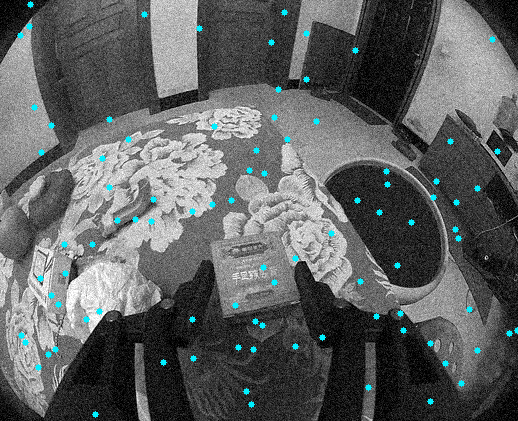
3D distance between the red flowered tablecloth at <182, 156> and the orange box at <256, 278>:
7.6 inches
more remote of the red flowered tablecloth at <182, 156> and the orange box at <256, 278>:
the red flowered tablecloth
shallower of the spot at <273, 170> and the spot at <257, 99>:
the spot at <273, 170>
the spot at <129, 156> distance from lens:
8.9 inches
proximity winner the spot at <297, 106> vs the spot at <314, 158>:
the spot at <314, 158>
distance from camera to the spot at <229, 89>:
68.3 inches
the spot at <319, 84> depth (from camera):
77.4 inches
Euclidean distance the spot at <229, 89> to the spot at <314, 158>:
49.7 inches
